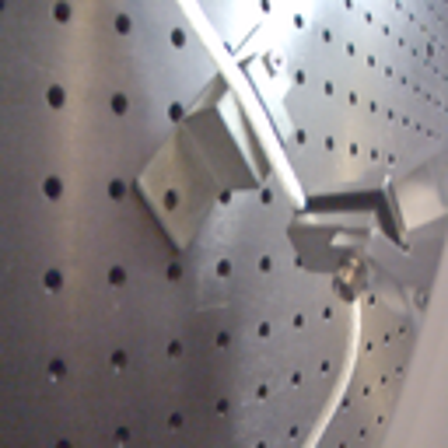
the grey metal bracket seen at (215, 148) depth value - 14.1 cm
